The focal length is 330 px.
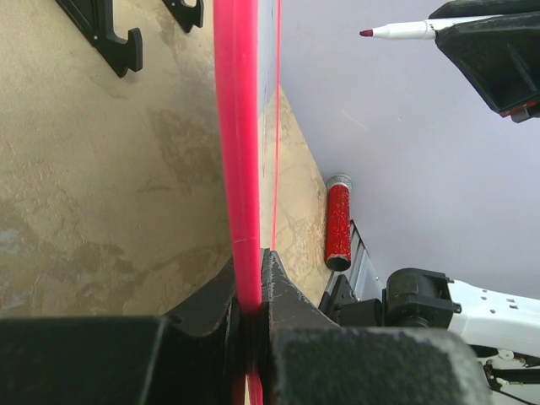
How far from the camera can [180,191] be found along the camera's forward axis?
0.287 m

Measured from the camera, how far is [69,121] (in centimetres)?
21.7

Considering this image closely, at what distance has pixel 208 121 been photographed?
14.26 inches

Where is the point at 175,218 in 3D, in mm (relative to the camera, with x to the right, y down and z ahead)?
(-83, 11, 271)

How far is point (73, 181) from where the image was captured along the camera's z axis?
0.206 metres

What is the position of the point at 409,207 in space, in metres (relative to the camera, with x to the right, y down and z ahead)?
(0.271, 0.004, 0.663)

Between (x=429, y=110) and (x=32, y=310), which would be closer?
(x=32, y=310)

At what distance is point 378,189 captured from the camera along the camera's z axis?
66.8cm

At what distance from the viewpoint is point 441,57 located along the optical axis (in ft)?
1.819

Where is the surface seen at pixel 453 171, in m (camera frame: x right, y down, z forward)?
(0.334, -0.063, 0.613)

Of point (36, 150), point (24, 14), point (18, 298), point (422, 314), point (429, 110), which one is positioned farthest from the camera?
point (429, 110)

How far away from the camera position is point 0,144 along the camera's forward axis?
0.177 m

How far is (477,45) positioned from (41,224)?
0.263m

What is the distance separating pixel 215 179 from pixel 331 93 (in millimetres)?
382

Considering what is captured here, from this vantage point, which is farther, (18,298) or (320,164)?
(320,164)

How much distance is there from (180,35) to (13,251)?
300mm

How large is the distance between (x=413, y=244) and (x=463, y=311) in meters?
0.336

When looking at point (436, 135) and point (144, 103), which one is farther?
point (436, 135)

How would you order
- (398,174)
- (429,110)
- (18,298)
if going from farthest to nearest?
(398,174)
(429,110)
(18,298)

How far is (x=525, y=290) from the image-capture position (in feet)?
2.164

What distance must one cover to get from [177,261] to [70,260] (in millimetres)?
82

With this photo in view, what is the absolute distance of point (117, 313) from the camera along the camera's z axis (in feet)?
0.662

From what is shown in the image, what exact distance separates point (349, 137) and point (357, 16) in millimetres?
211
